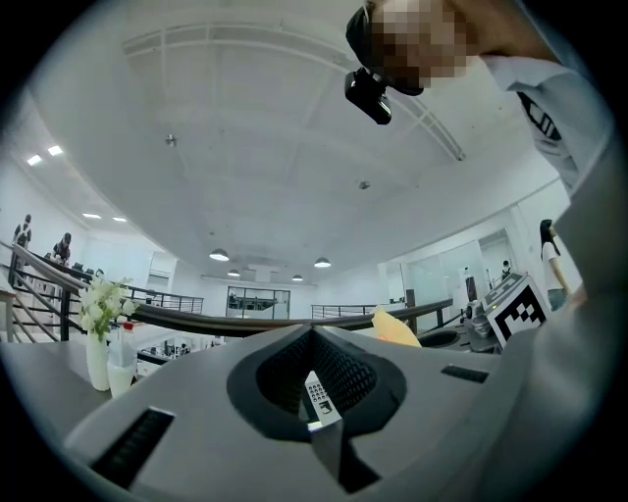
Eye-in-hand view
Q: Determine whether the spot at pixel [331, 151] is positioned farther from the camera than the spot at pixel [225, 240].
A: No.
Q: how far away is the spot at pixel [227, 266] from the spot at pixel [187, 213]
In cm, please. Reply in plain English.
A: The estimated distance from the spot at pixel [227, 266] to the spot at pixel [187, 213] is 322 centimetres.
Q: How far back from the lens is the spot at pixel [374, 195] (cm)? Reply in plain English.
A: Relative to the camera, the spot at pixel [374, 195] sits at a depth of 340 centimetres.
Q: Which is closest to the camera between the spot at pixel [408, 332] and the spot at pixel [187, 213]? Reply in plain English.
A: Comparing the spot at pixel [408, 332] with the spot at pixel [187, 213], the nearer to the camera is the spot at pixel [408, 332].
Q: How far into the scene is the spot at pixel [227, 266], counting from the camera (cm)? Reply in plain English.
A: From the lens, the spot at pixel [227, 266] is about 608 centimetres away.
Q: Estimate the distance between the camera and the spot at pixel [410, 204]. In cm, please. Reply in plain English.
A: Looking through the camera, the spot at pixel [410, 204] is about 296 centimetres away.
